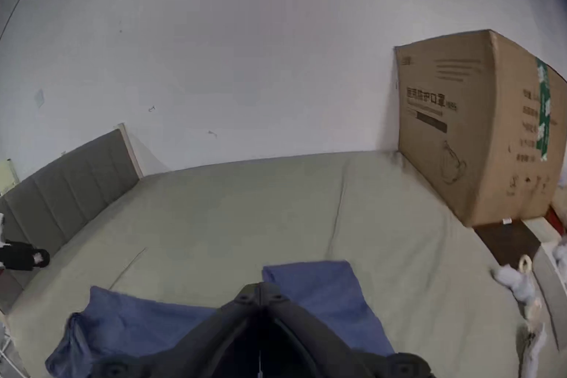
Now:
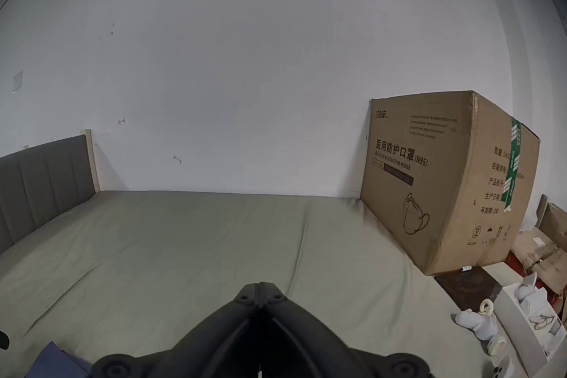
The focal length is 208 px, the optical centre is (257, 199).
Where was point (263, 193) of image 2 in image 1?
[301, 154]
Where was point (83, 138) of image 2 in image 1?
[118, 132]
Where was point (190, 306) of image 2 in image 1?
[238, 268]
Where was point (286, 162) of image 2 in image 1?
[319, 121]
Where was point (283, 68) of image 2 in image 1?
[298, 28]
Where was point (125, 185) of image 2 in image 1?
[166, 167]
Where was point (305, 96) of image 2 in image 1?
[326, 52]
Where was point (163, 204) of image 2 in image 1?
[205, 178]
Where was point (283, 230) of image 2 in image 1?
[323, 188]
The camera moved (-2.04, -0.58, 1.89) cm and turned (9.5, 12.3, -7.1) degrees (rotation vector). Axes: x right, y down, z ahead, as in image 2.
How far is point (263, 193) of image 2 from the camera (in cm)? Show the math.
Match in image 1: (301, 154)
Lens distortion: small
Corrected for the turn = (301, 154) rotated by (-9.5, -12.3, 7.1) degrees = (258, 193)
Parallax in x = 258 - 263 = -5 px, too small to triangulate
Depth ≈ 102.0 cm
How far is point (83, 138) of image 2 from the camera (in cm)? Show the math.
Match in image 1: (118, 132)
Lens distortion: too large to triangulate
Depth ≈ 89.2 cm
